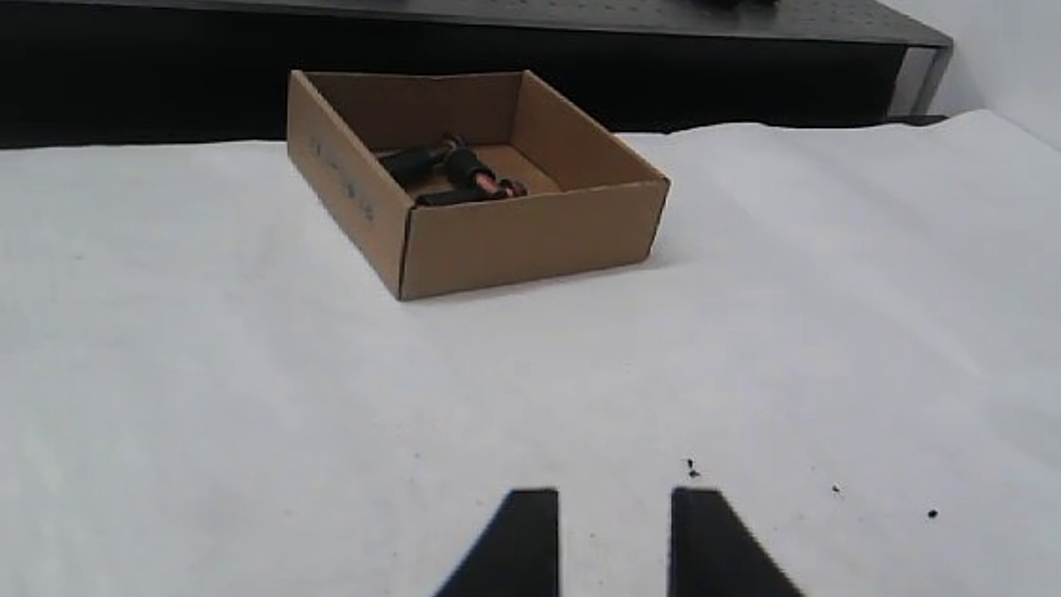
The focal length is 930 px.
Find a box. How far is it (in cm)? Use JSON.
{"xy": [532, 233], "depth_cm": 44.2}
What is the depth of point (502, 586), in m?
0.090
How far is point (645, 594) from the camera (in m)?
0.314
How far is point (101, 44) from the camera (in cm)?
50.8
